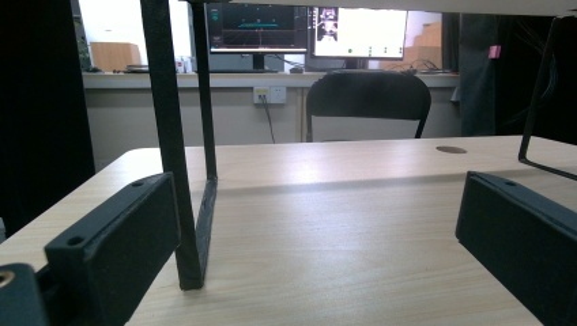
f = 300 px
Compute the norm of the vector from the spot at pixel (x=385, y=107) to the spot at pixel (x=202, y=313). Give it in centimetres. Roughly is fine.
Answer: Roughly 102 centimetres.
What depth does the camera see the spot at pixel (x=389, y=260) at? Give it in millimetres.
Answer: Maybe 226 millimetres.
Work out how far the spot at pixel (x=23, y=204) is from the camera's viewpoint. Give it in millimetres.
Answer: Looks like 1075 millimetres.
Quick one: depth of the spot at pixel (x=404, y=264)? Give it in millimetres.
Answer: It's roughly 221 millimetres from the lens.
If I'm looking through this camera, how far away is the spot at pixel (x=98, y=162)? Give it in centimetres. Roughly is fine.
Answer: Roughly 148 centimetres.
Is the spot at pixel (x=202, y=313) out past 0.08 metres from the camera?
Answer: yes
